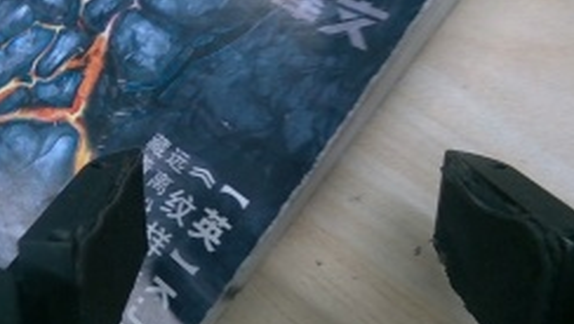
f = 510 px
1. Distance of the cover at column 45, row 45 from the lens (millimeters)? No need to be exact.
Approximately 131 mm
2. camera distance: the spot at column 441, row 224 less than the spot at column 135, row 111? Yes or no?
Yes
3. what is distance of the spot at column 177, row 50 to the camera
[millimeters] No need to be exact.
Approximately 126 mm
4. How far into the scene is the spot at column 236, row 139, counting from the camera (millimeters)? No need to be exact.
Approximately 117 mm
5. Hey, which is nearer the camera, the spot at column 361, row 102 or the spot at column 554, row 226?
The spot at column 554, row 226
